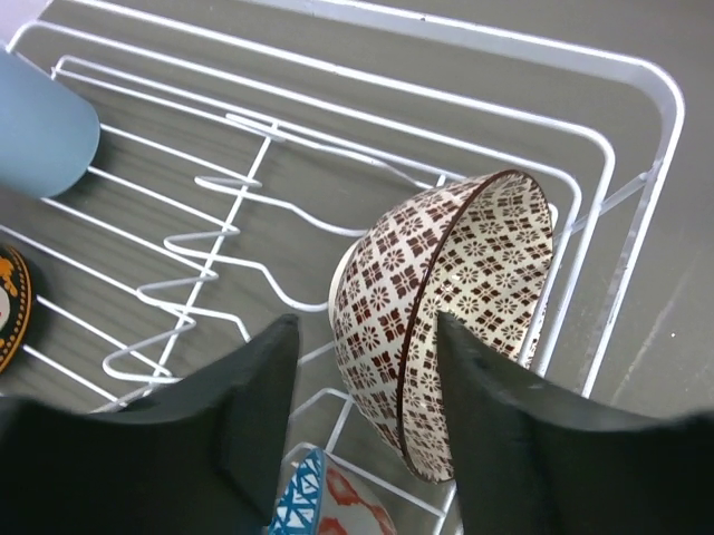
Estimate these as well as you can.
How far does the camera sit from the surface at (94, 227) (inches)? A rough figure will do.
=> 12 inches
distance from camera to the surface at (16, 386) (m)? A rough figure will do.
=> 0.28 metres
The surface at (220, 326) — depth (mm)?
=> 264 millimetres
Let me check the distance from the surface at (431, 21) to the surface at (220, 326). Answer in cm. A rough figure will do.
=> 23 centimetres
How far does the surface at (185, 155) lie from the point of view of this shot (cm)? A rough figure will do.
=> 29 centimetres
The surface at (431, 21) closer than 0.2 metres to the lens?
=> no
